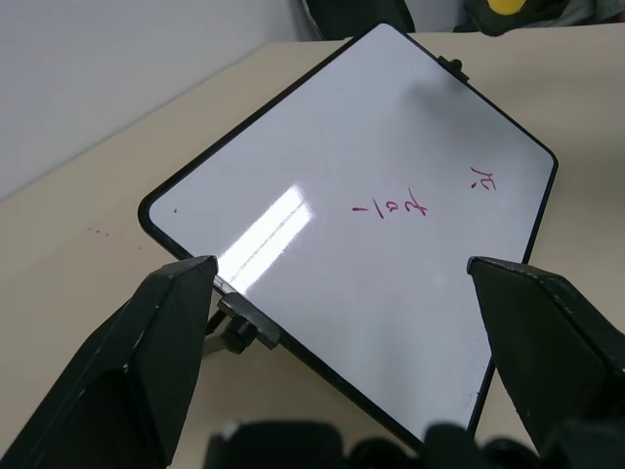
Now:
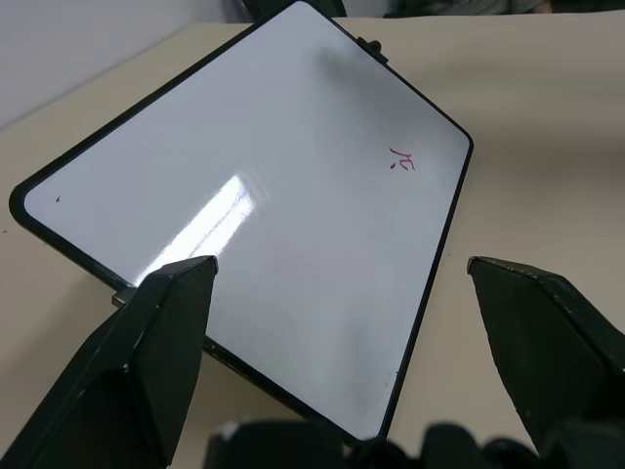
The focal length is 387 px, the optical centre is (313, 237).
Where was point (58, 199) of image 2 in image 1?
[175, 210]
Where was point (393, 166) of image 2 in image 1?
[473, 185]
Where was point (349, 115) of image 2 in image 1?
[431, 135]
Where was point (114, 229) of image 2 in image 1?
[221, 238]
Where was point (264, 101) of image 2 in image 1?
[351, 121]
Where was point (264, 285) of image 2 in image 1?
[351, 298]
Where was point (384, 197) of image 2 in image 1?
[465, 217]
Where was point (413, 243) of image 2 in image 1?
hidden
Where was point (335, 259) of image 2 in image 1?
[418, 276]
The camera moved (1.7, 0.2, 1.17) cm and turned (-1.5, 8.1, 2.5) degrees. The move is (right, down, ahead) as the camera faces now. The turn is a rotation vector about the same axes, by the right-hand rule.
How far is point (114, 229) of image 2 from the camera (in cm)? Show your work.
In image 1: (221, 238)
Lens distortion: small
Corrected for the turn = (221, 238) rotated by (1.5, -8.1, -2.5) degrees = (161, 233)
Disparity in x = 161 - 114 = 47 px
Pixels from centre = 161 - 313 = -152 px
Depth = (focal length * move right - pixels from centre * move ahead) / disparity = (387 * 1.7 - (-152) * 1.17) / 47 = (657.9 - (-177.84)) / 47 = 835.74 / 47 = 17.8 cm
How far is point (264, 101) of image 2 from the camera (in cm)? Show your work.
In image 1: (351, 121)
Lens distortion: small
Corrected for the turn = (351, 121) rotated by (1.5, -8.1, -2.5) degrees = (291, 110)
Disparity in x = 291 - 264 = 27 px
Pixels from centre = 291 - 313 = -22 px
Depth = (focal length * move right - pixels from centre * move ahead) / disparity = (387 * 1.7 - (-22) * 1.17) / 27 = (657.9 - (-25.74)) / 27 = 683.64 / 27 = 25.3 cm
